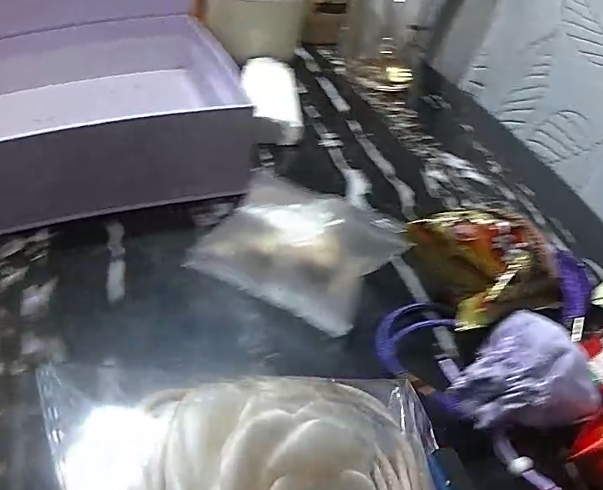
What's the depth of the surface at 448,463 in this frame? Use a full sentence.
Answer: In this image, the depth of the surface at 448,463 is roughly 10.2 cm.
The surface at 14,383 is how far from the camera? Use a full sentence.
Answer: Relative to the camera, the surface at 14,383 sits at a depth of 18.4 cm.
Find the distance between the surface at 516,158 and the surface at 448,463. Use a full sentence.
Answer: The actual distance between the surface at 516,158 and the surface at 448,463 is close to 37.3 cm.
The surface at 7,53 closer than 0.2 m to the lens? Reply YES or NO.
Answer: NO
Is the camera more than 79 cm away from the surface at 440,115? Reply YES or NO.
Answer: NO
